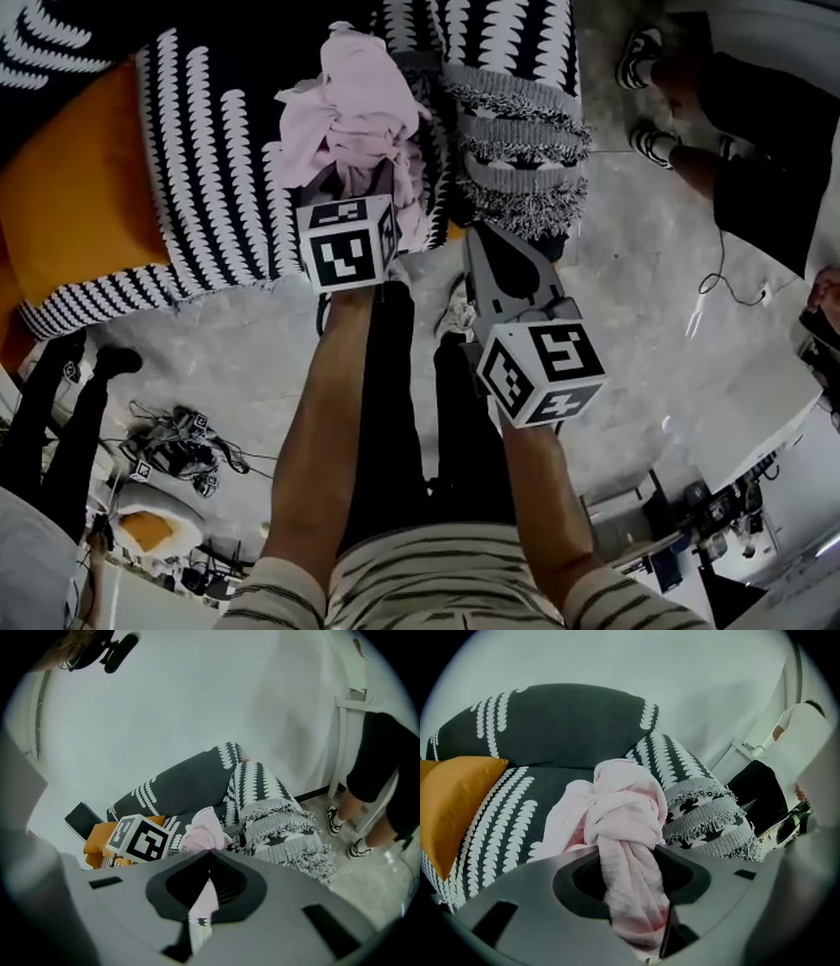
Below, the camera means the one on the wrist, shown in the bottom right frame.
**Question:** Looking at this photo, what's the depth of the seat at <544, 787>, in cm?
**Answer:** 24.5 cm

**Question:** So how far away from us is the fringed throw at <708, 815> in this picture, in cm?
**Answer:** 15.4 cm

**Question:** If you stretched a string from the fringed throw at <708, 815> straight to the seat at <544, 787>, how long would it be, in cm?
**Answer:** 42.1 cm

